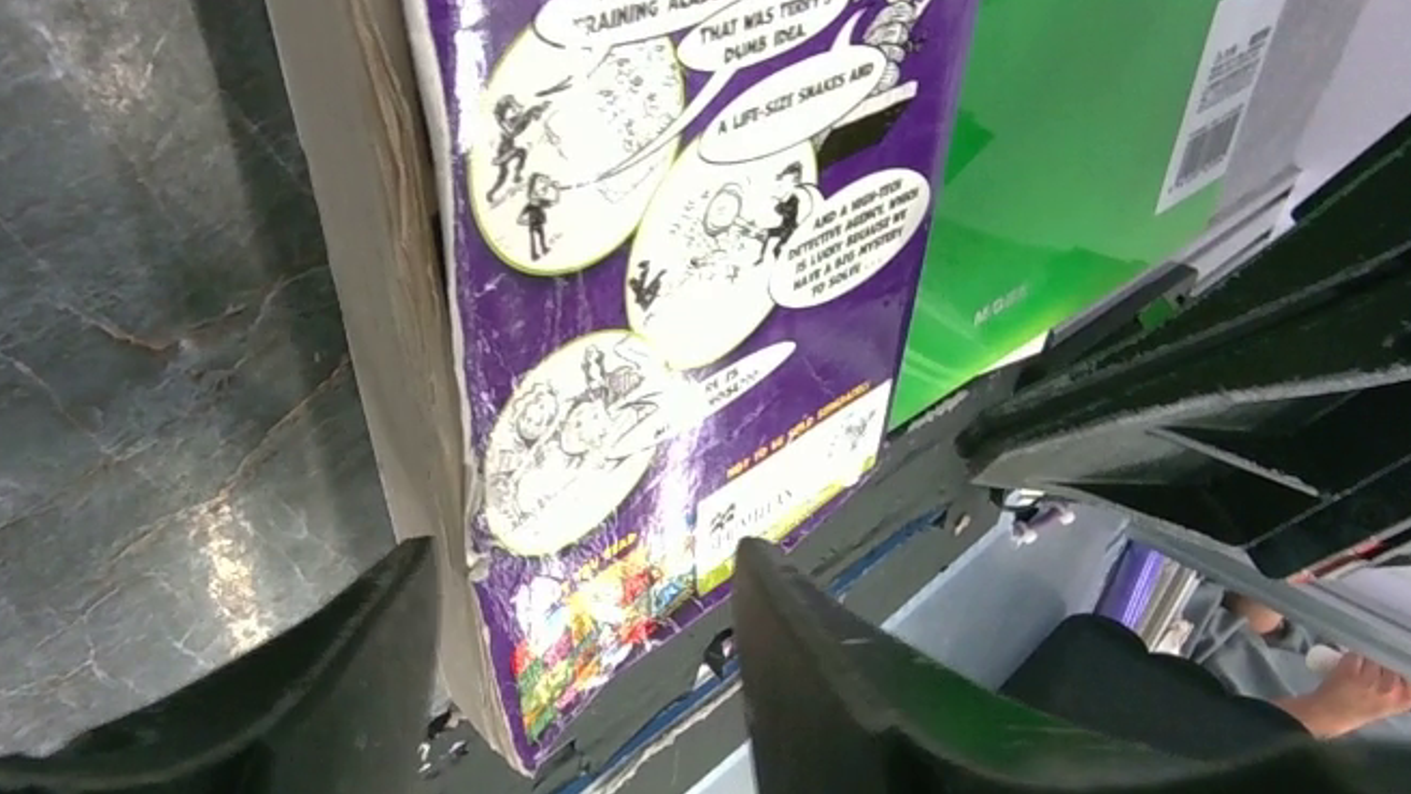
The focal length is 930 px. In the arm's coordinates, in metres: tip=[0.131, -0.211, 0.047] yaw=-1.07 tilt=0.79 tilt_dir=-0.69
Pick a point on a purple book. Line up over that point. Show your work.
Purple book: at (687, 72)
Where the gripper would land: (526, 513)
Error right in the image ≈ 0.032 m
Error up in the image ≈ 0.067 m
Image right, in the arm's axes = (cos(yaw), sin(yaw)) = (cos(-1.07), sin(-1.07)) = (0.480, -0.877)
Image up, in the arm's axes = (-sin(yaw), cos(yaw)) = (0.877, 0.480)
Move = error right × image right + error up × image up = 0.032 × (0.480, -0.877) + 0.067 × (0.877, 0.480) = (0.074, 0.004) m
Goal = tip + move = (0.131, -0.211) + (0.074, 0.004) = (0.205, -0.207) m
Length of the move = √(0.074² + 0.004²) = 0.074 m
Lined up already (within 0.02 m)? 0.074 ≥ 0.02, so no
